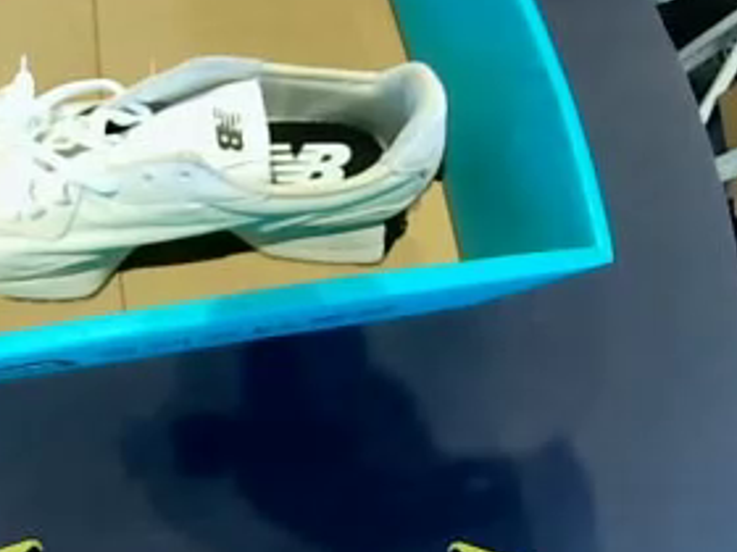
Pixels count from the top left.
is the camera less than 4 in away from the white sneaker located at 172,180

no

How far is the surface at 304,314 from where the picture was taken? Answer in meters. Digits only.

0.203

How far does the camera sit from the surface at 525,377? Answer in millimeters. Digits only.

361

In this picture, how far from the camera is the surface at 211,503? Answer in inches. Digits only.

11.5

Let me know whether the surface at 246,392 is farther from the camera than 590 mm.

no

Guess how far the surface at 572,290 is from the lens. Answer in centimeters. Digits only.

38.4

